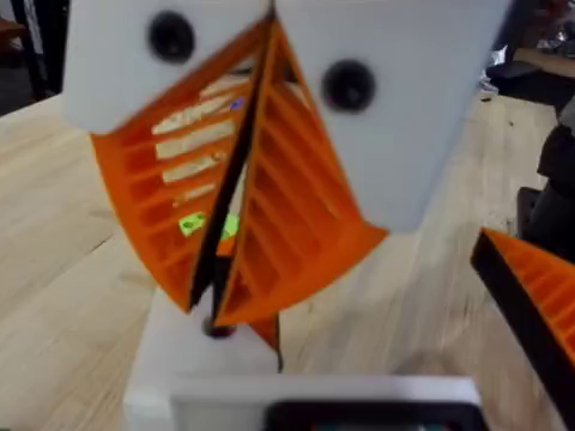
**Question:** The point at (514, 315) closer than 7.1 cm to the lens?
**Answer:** no

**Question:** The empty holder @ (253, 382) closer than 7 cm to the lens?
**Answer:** no

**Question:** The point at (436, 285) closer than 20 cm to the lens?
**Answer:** no

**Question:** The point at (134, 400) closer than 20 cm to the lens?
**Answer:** yes

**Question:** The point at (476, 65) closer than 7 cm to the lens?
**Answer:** no

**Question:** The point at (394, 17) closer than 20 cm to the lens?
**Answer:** yes

